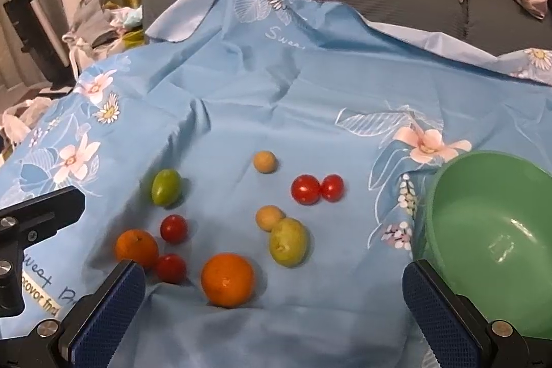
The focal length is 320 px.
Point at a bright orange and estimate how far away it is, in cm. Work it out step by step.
Location: (226, 278)
Endpoints: (200, 280), (255, 280)
Size in the image = 255 - 200 = 55 px
Actual size ≈ 4.4 cm
Distance from the camera = focal length · actual size / size in the image = 320 · 4.4 / 55 = 25.6 cm
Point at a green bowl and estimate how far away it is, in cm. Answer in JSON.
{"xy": [512, 244], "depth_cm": 26.1}
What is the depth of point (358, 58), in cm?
57.1
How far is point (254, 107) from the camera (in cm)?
41.2
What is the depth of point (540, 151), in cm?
37.5
